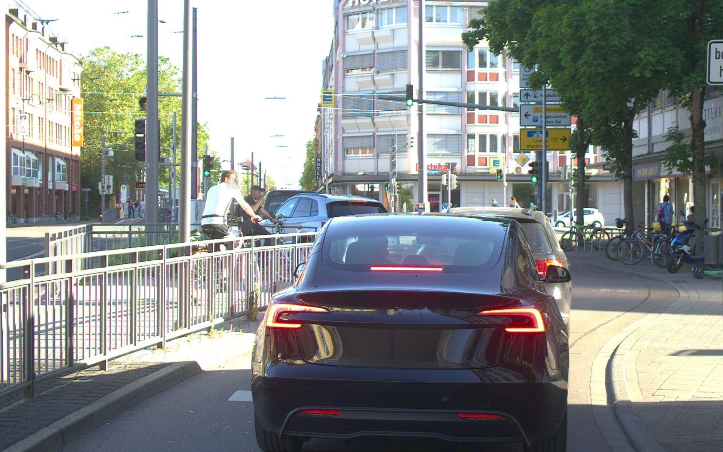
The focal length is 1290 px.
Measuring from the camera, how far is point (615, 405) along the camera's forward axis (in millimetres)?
9845

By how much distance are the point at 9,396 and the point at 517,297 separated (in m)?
3.43

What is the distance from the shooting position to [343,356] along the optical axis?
22.7ft

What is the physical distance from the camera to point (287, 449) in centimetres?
762

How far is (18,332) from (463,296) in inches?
129

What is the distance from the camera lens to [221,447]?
26.4 ft

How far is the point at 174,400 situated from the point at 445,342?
3.58 metres

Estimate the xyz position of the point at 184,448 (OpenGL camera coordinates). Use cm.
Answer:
(-109, -141, -805)

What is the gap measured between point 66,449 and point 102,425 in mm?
781

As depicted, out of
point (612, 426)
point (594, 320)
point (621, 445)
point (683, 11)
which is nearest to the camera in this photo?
point (621, 445)

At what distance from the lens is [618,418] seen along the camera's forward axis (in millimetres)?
9299

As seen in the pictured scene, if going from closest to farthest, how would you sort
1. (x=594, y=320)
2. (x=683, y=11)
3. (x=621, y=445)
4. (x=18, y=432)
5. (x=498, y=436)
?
(x=498, y=436) → (x=18, y=432) → (x=621, y=445) → (x=594, y=320) → (x=683, y=11)

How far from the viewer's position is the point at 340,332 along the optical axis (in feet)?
22.6

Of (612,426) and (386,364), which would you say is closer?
(386,364)

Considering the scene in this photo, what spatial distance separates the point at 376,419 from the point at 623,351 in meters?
6.96

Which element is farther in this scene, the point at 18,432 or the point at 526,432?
the point at 18,432

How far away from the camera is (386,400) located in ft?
22.5

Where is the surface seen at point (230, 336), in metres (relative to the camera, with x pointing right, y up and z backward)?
(-1.30, -1.16, -13.09)

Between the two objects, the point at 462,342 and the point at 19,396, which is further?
the point at 19,396

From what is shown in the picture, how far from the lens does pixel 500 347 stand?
22.5 feet

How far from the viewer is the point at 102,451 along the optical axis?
307 inches

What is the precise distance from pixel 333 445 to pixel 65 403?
220 centimetres

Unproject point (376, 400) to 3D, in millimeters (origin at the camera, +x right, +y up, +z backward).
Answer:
(92, -943, -6841)
